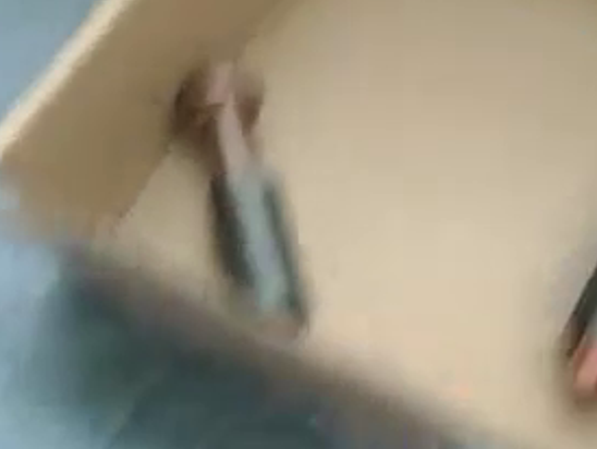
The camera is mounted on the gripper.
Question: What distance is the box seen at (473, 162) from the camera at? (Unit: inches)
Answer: Roughly 9.3 in

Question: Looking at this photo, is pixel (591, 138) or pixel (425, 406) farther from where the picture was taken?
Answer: Pixel (591, 138)

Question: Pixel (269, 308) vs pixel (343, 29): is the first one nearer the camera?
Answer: Yes

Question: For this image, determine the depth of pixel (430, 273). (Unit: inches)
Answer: Roughly 8.8 in

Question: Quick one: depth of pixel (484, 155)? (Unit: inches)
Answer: Roughly 9.3 in

